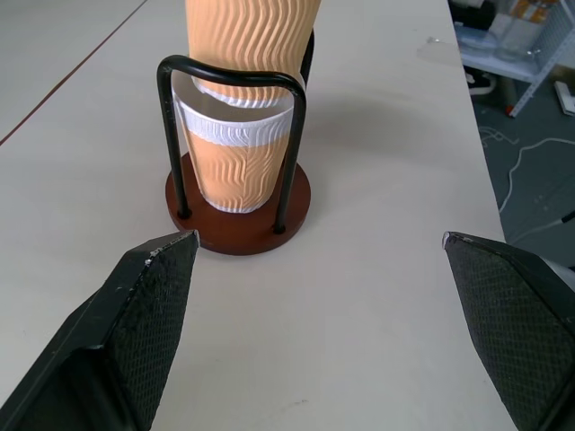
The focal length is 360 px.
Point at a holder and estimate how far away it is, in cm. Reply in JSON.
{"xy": [254, 233], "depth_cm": 23.7}
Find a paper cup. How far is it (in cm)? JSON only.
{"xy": [236, 35], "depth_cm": 14.3}
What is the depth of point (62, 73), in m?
0.316
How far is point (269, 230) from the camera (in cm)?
24.1
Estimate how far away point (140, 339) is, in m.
0.066
